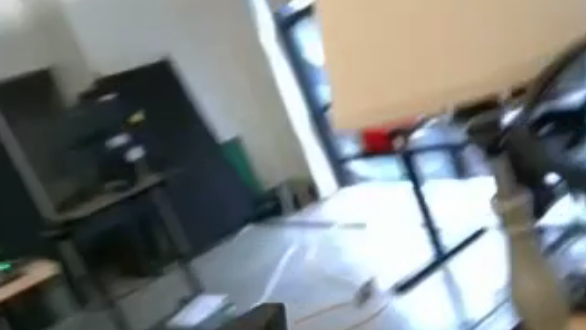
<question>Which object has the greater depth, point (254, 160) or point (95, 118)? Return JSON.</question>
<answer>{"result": "point (254, 160)"}</answer>
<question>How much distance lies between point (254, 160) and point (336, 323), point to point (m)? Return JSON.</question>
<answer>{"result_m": 2.79}</answer>
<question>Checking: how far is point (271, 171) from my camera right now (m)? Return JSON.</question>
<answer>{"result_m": 5.63}</answer>
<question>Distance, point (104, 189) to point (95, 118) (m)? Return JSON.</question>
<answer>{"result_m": 0.46}</answer>
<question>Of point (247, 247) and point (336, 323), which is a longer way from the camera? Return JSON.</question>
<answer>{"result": "point (247, 247)"}</answer>
